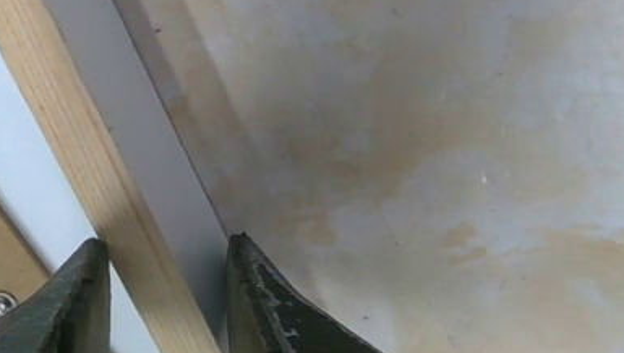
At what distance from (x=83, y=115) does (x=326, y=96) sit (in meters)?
0.04

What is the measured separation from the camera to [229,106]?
0.14 m

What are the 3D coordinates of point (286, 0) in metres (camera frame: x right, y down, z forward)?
(-0.005, -0.032, 0.127)

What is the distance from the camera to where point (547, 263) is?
13.8 cm

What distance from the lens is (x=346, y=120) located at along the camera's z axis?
0.14 meters

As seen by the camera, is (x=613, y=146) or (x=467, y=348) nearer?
(x=613, y=146)

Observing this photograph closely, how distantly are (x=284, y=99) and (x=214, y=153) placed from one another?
20 millimetres

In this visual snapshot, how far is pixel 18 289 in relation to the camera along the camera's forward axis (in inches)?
6.81

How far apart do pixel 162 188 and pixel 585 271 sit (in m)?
0.08

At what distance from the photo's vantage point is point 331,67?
13.1 cm

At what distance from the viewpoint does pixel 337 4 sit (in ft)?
0.41

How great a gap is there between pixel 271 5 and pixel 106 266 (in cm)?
5.6

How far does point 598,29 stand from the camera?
0.12m

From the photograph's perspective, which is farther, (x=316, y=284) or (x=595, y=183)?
(x=316, y=284)

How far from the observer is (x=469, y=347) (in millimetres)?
150

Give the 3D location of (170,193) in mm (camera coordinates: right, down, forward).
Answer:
(-28, 3, 136)

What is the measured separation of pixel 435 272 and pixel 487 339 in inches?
0.69

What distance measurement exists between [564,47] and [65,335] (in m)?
0.09

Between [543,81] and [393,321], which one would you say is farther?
[393,321]

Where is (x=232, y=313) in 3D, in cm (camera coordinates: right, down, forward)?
(-1.5, 2.5, 13.0)

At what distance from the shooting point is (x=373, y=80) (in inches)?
5.12
